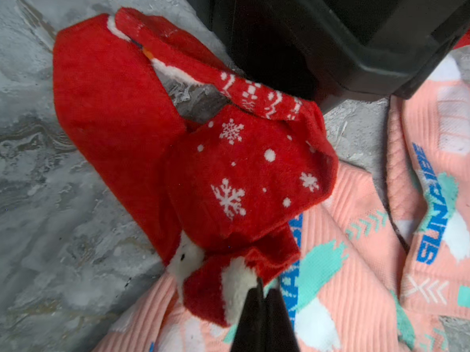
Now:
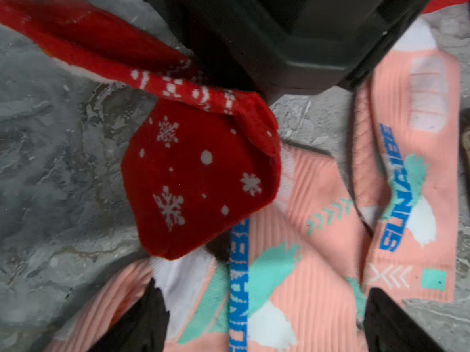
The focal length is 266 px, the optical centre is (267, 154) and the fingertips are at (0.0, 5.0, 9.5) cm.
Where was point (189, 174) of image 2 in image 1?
[251, 169]
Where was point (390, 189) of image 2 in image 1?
[426, 202]
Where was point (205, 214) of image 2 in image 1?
[265, 206]
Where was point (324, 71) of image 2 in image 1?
[390, 77]
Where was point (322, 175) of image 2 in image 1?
[360, 187]
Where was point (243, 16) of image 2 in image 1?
[329, 31]
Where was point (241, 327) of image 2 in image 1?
[289, 323]
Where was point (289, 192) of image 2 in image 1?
[332, 199]
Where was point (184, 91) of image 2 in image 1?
[261, 93]
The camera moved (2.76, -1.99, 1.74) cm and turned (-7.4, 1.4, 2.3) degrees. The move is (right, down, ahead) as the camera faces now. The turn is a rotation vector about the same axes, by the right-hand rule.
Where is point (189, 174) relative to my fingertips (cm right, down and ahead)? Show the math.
Same point in image 1: (251, 169)
Lens distortion: small
With the camera's turn undone = (251, 169) rotated by (7.4, -1.4, -2.3) degrees = (244, 135)
Parallax in x = 244 - 189 = 55 px
Pixels from centre = 244 - 267 = -23 px
Depth = (focal length * move right - pixels from centre * move ahead) / parallax = (266 * 2.76 - (-23) * 1.74) / 55 = (734.16 - (-40.02)) / 55 = 774.18 / 55 = 14.1 cm
Right of the camera = (x - centre x) * depth / focal length = (189 - 267) * 14.1 / 266 = -4.1 cm
Down from the camera = (y - centre y) * depth / focal length = (174 - 154) * 14.1 / 266 = 1.1 cm
From the fingertips = (right, down, depth) - fingertips = (-4.1, 1.1, 14.1) - (0.0, 5.0, 9.5) = (-4.1, -3.9, 4.6) cm
Between the fingers? no
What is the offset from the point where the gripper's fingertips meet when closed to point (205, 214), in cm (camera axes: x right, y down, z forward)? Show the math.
Same point in image 1: (265, 206)
Lens distortion: small
With the camera's turn undone = (265, 206) rotated by (7.4, -1.4, -2.3) degrees = (260, 171)
Parallax in x = 260 - 205 = 55 px
Pixels from centre = 260 - 267 = -7 px
Depth = (focal length * move right - pixels from centre * move ahead) / parallax = (266 * 2.76 - (-7) * 1.74) / 55 = (734.16 - (-12.18)) / 55 = 746.34 / 55 = 13.6 cm
Right of the camera: about -3.2 cm
Down from the camera: about 2.9 cm
From the fingertips = (right, down, depth) - fingertips = (-3.2, 2.9, 13.6) - (0.0, 5.0, 9.5) = (-3.2, -2.1, 4.1) cm
Between the fingers? no
